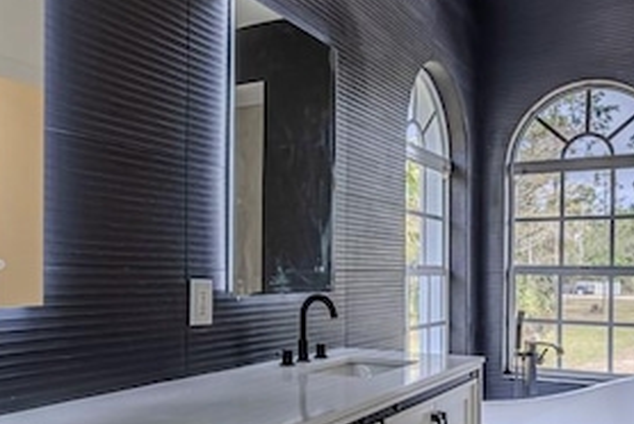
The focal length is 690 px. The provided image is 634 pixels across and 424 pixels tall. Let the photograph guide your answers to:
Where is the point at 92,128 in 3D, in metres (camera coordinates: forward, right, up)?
(1.54, -0.48, 0.17)

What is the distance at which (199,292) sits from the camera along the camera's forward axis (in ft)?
5.98

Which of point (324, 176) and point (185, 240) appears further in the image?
point (324, 176)

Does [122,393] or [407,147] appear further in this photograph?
[407,147]

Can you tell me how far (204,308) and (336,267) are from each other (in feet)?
2.47

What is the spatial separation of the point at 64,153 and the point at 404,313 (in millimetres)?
1954

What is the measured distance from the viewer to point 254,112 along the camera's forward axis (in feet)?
6.79

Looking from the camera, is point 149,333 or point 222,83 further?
point 222,83

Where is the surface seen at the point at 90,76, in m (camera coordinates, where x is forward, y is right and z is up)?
(1.54, -0.49, 0.29)

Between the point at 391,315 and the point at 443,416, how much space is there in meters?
1.09

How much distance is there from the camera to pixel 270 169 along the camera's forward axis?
6.99 feet

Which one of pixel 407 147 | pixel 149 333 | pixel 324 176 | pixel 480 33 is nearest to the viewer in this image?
pixel 149 333

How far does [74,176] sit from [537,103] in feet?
9.97

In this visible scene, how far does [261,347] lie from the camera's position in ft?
6.83

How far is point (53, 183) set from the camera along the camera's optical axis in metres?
1.43

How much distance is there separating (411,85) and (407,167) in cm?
37

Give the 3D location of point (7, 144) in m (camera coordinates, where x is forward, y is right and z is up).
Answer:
(1.33, -0.58, 0.12)

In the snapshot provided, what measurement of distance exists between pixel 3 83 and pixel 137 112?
370 millimetres

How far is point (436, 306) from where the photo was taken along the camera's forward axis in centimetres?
365

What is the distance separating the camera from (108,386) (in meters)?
1.54

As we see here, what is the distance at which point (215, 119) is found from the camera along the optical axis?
1.94 metres

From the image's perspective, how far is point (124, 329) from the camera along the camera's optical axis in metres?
1.59

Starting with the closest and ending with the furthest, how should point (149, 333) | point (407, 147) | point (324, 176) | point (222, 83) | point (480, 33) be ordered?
point (149, 333)
point (222, 83)
point (324, 176)
point (407, 147)
point (480, 33)
